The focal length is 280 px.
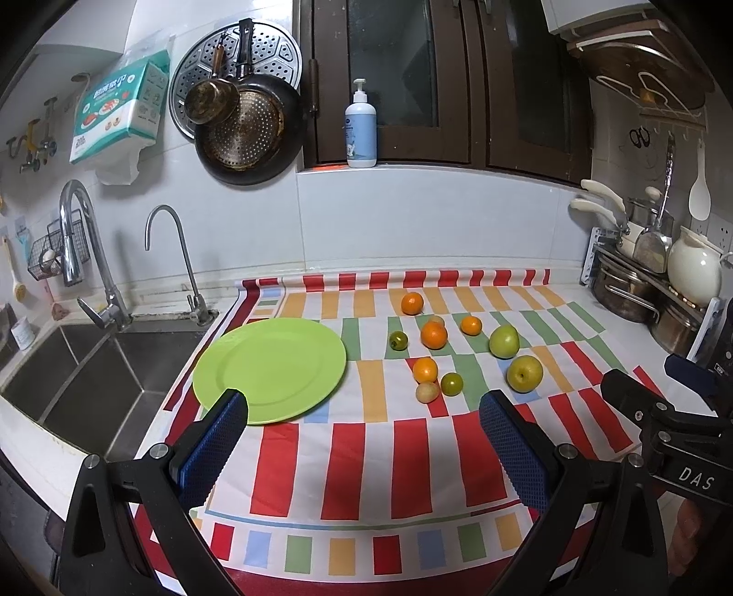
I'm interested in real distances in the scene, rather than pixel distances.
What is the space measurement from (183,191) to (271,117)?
0.259 metres

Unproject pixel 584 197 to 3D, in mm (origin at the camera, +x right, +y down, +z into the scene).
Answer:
(552, -284, 499)

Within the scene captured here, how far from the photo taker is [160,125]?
386 mm

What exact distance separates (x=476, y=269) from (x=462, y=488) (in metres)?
0.467

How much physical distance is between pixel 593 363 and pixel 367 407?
0.380m

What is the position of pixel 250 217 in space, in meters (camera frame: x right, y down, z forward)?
(-0.230, -0.193, 0.522)

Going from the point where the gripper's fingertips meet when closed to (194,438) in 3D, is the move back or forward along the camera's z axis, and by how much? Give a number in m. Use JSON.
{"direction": "back", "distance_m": 0.060}

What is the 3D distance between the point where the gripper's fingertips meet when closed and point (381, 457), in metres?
0.173

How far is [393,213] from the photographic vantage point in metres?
0.535

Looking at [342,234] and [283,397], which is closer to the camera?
[283,397]

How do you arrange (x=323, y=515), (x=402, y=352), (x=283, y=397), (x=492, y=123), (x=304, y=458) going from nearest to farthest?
(x=323, y=515) < (x=304, y=458) < (x=283, y=397) < (x=402, y=352) < (x=492, y=123)

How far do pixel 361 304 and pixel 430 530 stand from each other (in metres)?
0.409

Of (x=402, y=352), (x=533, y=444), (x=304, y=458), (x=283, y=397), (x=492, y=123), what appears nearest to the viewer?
(x=533, y=444)

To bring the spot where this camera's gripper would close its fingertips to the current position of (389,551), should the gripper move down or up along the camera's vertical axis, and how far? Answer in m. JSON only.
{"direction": "down", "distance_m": 0.166}

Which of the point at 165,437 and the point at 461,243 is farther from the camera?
the point at 461,243

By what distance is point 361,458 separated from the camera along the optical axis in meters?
0.260

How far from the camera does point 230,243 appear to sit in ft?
1.798

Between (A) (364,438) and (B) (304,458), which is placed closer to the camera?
(B) (304,458)

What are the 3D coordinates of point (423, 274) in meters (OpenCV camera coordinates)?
(0.125, -0.078, 0.575)

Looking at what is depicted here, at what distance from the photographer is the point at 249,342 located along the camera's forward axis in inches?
16.59

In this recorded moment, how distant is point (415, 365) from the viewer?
35.0 cm

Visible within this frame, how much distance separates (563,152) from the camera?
0.506m

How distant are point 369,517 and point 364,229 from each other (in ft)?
1.612

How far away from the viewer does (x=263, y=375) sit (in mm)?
364

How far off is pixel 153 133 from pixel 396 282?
61.9cm

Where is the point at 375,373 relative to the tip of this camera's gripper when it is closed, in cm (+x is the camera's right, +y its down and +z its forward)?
(1.7, 4.8, 24.1)

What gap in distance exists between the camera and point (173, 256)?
1.801 ft
